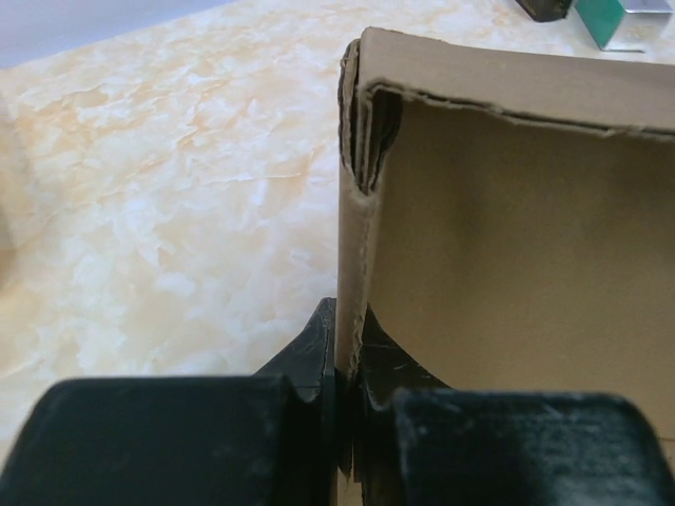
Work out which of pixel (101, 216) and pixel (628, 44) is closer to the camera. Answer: pixel (101, 216)
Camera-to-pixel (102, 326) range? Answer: 0.24m
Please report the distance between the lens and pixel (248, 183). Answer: 0.30m
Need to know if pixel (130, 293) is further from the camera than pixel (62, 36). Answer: no
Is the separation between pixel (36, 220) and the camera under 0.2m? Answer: no
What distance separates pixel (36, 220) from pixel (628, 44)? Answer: 0.55m
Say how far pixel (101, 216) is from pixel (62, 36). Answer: 0.23m
